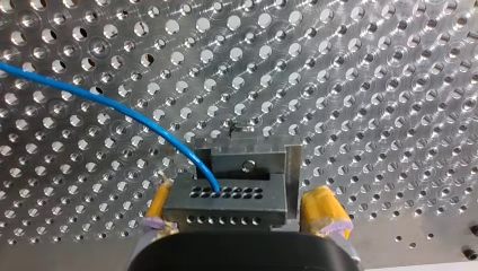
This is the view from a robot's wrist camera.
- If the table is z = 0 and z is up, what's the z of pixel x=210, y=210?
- 0.137 m.
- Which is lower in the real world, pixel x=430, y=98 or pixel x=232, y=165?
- Pixel x=430, y=98.
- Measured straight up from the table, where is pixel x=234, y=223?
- 0.139 m.
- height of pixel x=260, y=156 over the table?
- 0.120 m.
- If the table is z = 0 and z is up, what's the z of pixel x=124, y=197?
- 0.000 m.
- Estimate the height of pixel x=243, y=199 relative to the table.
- 0.134 m.
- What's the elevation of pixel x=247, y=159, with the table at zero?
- 0.119 m.
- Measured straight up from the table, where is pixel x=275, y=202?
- 0.137 m.
